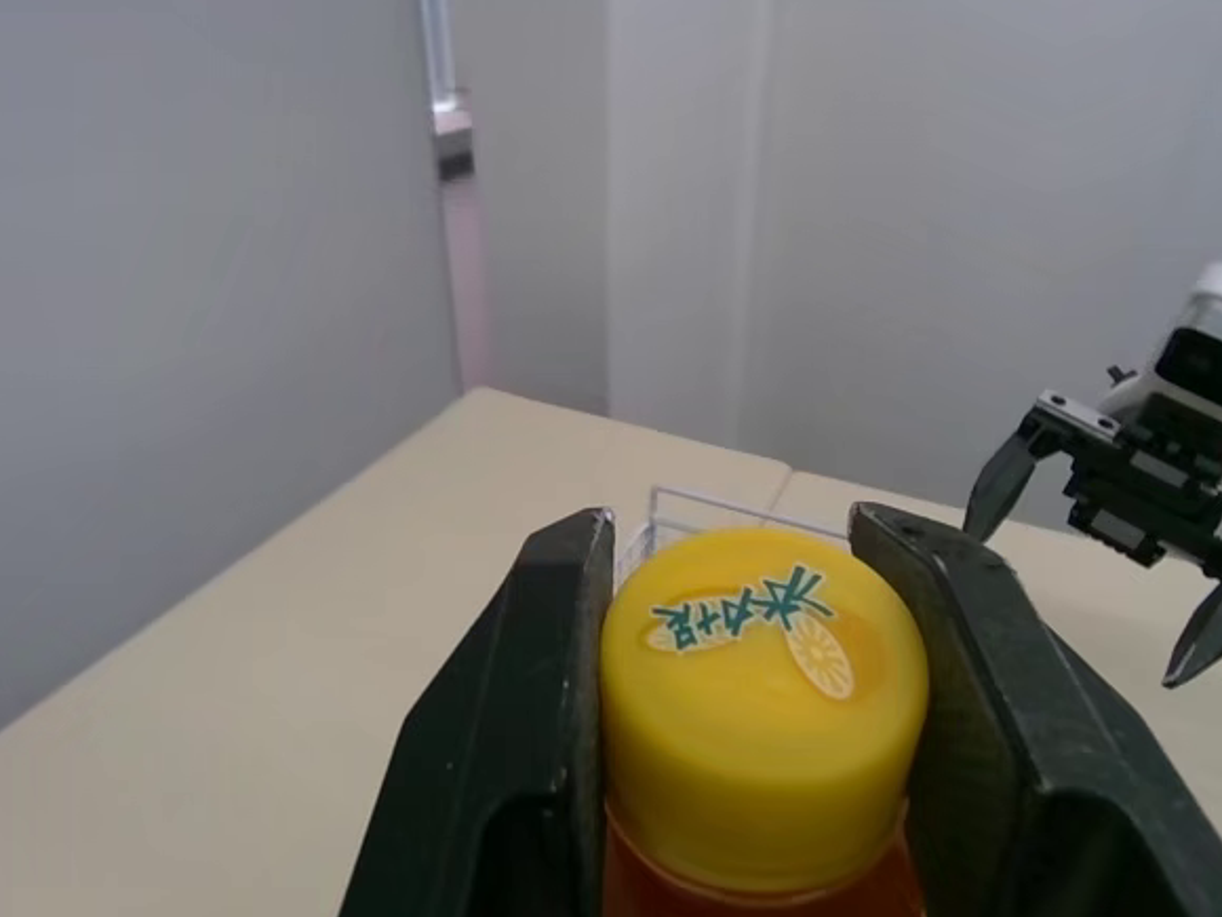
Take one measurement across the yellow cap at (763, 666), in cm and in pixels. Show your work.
Real size ≈ 3.4 cm
Edges: (763, 528), (763, 892)
Apparent size = 892 − 528 = 364 px
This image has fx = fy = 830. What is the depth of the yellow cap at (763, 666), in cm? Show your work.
Depth = focal length × real size ÷ apparent size = 830 × 3.4 ÷ 364 = 7.8 cm
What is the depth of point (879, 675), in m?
0.073
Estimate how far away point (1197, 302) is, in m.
0.270
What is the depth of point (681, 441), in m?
0.844
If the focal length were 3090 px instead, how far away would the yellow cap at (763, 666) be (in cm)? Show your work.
Depth = focal length × real size ÷ apparent size = 3090 × 3.4 ÷ 364 = 28.9 cm
